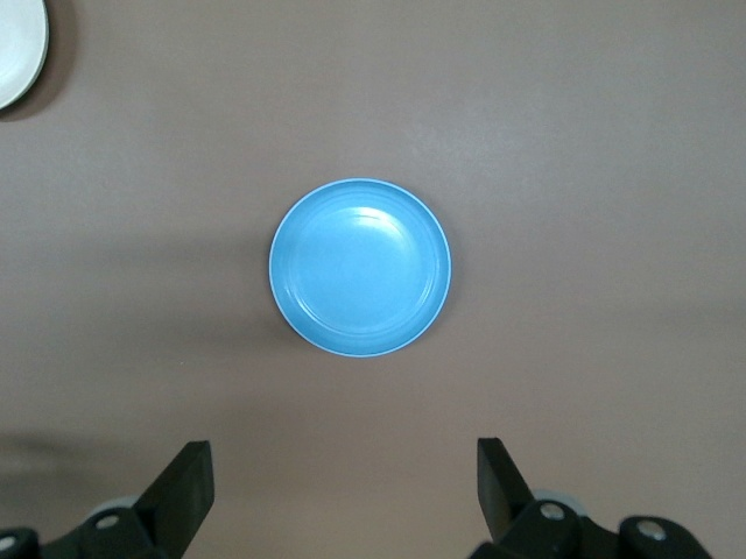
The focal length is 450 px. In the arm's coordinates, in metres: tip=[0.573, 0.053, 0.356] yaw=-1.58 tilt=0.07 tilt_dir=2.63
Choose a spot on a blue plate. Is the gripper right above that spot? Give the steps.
Blue plate: pixel (359, 266)
Where the gripper would land: (373, 278)
Gap right in the picture ≈ -0.016 m
Gap up in the picture ≈ 0.015 m
Picture right, in the arm's axes = (cos(yaw), sin(yaw)) = (cos(-1.58), sin(-1.58)) = (-0.009, -1.000)
Picture up, in the arm's axes = (-sin(yaw), cos(yaw)) = (1.000, -0.009)
Move = gap right · picture right + gap up · picture up = -0.016 · (-0.009, -1.000) + 0.015 · (1.000, -0.009) = (0.015, 0.016) m
Goal = tip + move = (0.573, 0.053) + (0.015, 0.016) = (0.588, 0.069) m
Length of the move = √(0.015² + 0.016²) = 0.022 m
Lined up (within 0.02 m)? 0.022 ≥ 0.02, so no
